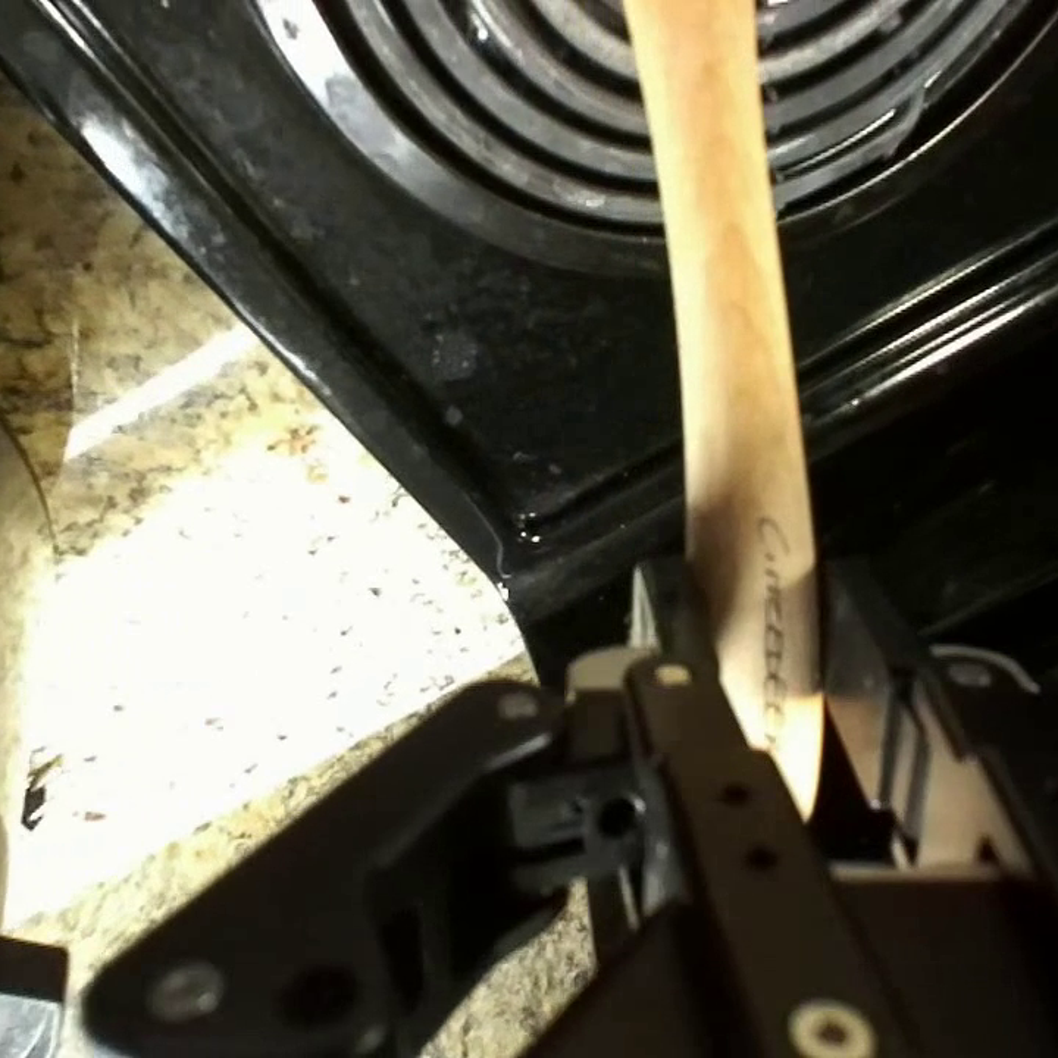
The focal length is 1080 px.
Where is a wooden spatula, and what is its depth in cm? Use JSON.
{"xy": [685, 78], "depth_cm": 15.9}
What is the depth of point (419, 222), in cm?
28.4
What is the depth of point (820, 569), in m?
0.164
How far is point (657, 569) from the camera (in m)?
0.162
